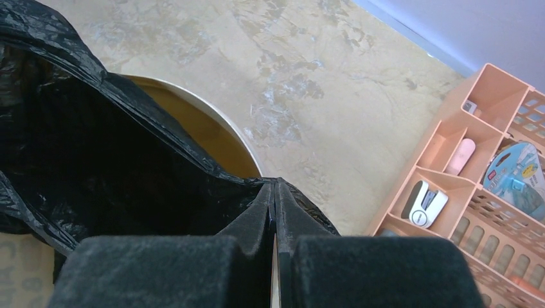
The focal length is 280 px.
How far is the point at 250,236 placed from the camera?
0.077 m

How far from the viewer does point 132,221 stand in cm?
21.5

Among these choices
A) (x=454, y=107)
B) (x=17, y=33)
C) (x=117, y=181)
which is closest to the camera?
(x=17, y=33)

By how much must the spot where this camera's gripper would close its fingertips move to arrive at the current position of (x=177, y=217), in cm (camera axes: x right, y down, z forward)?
(-7.4, 2.9, 6.0)

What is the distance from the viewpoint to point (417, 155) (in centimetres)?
40.4

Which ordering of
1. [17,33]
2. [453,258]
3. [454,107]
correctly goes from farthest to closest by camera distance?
1. [454,107]
2. [17,33]
3. [453,258]

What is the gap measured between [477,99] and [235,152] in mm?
423

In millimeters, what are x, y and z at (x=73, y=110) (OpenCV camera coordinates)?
(-143, -34, 194)

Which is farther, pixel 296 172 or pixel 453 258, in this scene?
pixel 296 172

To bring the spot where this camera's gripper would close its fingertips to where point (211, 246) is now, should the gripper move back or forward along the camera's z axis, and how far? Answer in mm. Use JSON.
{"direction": "back", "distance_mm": 116}

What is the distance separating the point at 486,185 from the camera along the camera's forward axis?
0.339 metres

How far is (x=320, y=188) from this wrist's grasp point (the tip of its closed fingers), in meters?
0.285

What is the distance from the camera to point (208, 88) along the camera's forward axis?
46.3 centimetres

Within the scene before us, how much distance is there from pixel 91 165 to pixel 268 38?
0.369 meters

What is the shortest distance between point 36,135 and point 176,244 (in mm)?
230

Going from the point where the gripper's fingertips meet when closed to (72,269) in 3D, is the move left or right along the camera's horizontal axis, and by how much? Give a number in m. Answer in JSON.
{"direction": "left", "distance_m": 0.022}

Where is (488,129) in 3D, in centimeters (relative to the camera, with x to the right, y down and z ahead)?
(27.4, -3.8, 35.9)

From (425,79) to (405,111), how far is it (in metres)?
0.072

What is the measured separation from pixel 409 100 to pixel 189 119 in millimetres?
384

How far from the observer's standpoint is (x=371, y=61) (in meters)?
0.474

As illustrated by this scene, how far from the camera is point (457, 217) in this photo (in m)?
0.330

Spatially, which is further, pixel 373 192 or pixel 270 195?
pixel 373 192

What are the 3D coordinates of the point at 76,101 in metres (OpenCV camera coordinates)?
(-0.139, -0.039, 0.190)

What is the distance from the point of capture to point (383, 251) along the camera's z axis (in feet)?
0.109

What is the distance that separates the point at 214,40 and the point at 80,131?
33.9 cm

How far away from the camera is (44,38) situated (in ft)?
0.535

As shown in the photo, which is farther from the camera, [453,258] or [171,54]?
[171,54]
